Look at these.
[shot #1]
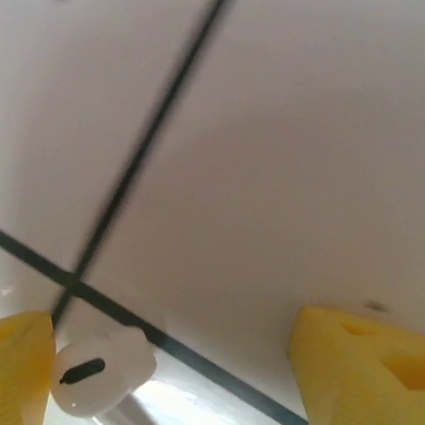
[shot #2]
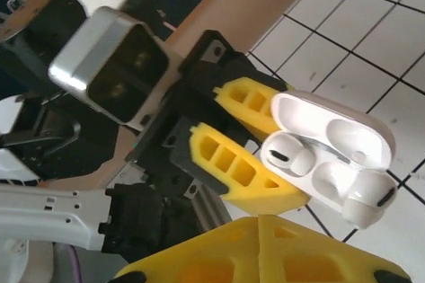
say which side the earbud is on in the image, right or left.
right

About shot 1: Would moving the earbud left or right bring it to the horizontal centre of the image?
right

